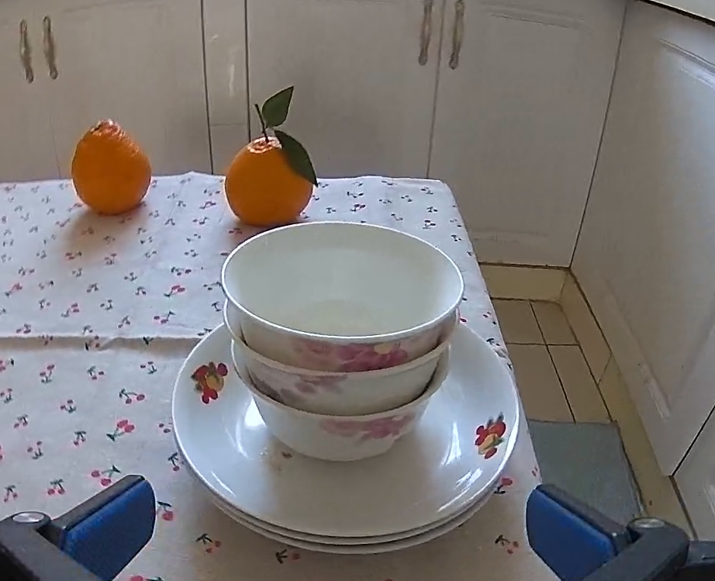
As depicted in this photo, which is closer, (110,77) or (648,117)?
(648,117)

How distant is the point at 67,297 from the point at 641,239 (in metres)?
0.968

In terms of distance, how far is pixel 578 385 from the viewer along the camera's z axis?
116.3 centimetres

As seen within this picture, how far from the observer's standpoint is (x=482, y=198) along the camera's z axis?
1.267 metres

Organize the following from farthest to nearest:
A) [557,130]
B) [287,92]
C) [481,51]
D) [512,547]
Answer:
[557,130], [481,51], [287,92], [512,547]

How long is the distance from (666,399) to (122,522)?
0.974m

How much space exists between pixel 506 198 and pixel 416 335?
110.3cm

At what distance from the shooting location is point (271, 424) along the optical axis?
0.273m

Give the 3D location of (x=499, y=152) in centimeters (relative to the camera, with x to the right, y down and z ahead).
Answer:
(30.5, -30.1, 119.9)

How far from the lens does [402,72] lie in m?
1.105

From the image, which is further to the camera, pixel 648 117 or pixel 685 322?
pixel 648 117

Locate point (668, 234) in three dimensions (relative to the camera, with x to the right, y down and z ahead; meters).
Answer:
(0.539, -0.108, 0.902)

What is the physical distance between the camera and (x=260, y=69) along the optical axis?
43.22 inches

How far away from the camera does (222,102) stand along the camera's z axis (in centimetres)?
113.4

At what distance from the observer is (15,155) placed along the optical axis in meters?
1.163

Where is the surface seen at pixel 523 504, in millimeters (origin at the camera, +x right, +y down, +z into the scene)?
(92, 115, 292)

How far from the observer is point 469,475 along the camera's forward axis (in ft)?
0.896

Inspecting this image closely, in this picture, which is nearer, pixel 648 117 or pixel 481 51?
pixel 648 117

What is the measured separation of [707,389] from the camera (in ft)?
2.483

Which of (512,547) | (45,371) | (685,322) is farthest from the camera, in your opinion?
(685,322)

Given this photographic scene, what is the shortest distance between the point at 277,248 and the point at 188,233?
0.258 m

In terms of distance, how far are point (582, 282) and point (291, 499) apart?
3.800 feet

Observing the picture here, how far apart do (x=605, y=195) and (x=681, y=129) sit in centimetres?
33.5
